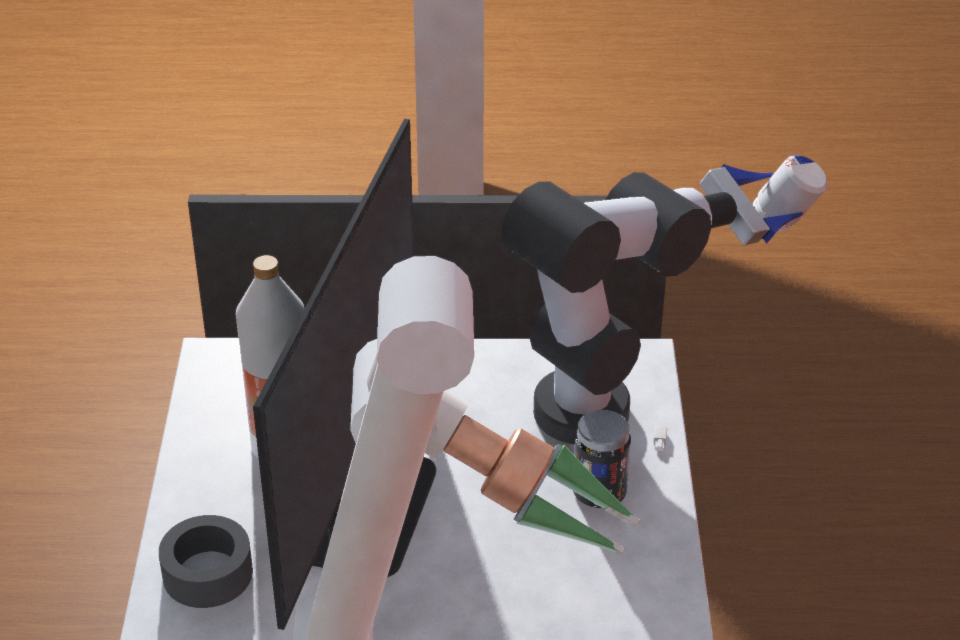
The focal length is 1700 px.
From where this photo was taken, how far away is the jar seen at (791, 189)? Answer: 2.41 metres
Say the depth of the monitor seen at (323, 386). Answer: 1.97 metres
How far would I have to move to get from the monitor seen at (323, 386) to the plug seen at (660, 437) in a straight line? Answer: 0.56 metres
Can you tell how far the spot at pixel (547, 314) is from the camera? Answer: 2.28 metres
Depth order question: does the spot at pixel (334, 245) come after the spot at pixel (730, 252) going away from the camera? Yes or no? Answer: no
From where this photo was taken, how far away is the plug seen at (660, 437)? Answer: 2.32 metres
